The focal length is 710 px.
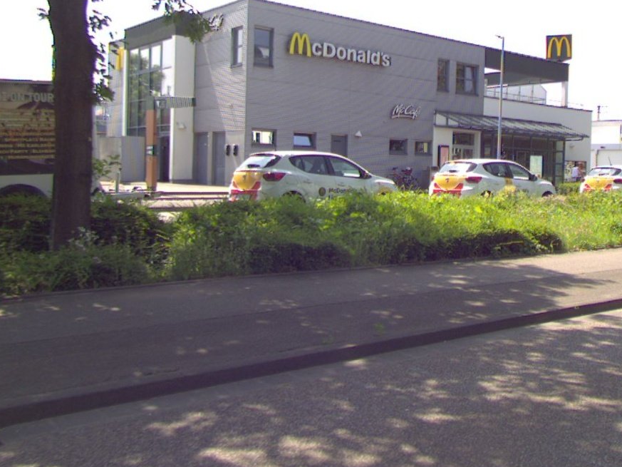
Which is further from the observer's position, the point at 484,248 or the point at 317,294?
the point at 484,248

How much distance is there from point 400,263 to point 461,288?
196cm

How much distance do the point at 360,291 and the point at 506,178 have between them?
36.4 feet

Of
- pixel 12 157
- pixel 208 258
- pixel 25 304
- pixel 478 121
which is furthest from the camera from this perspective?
pixel 478 121

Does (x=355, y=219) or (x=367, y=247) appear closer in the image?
(x=367, y=247)

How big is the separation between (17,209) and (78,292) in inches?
119

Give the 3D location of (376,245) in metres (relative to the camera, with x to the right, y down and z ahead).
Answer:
(1.01, 0.18, 10.66)

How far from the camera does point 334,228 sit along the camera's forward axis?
1086 cm

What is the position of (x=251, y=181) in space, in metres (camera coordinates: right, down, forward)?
(-1.18, -1.02, 14.36)

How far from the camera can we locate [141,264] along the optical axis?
10.5 meters

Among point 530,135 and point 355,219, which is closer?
point 355,219

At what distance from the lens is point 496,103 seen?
38.7m

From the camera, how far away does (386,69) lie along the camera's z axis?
1331 inches

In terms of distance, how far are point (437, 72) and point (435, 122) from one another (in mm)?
2534

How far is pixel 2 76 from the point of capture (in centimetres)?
1123

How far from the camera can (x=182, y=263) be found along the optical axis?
898 centimetres

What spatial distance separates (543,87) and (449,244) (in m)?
34.6

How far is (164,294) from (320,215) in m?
4.50

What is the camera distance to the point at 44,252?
31.5 feet

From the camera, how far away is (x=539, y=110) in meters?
41.1

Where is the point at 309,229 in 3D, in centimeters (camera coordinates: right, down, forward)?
(0, -6, 1021)

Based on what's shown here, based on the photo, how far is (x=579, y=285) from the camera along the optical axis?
940 centimetres

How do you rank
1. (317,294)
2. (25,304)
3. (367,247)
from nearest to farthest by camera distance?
(25,304) < (317,294) < (367,247)
